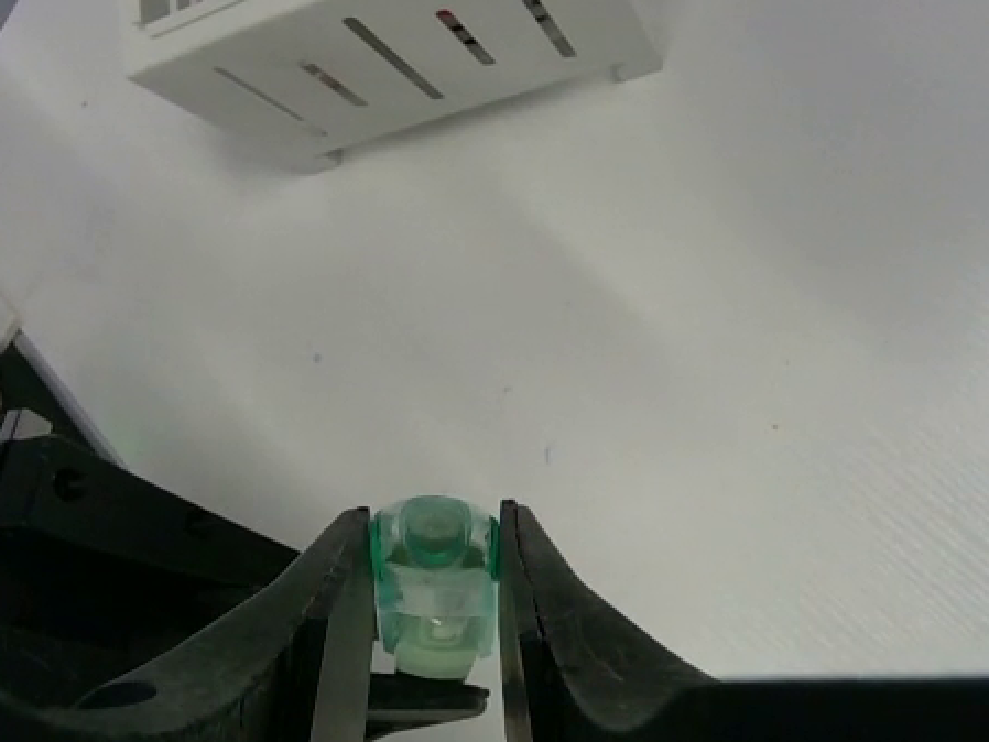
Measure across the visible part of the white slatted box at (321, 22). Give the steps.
True span ≈ 20.1 cm
Endpoints: (126, 22), (639, 22)
Span in pixels = 639 - 126 = 513 px
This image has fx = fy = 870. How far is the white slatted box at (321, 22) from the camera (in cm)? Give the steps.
Depth = focal length * true span / span in pixels = 870 * 20.1 / 513 = 34.1 cm
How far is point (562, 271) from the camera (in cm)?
39.9
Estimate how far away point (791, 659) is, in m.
0.352
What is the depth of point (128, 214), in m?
0.508
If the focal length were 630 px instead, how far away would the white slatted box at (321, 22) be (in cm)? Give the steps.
Depth = focal length * true span / span in pixels = 630 * 20.1 / 513 = 24.7 cm
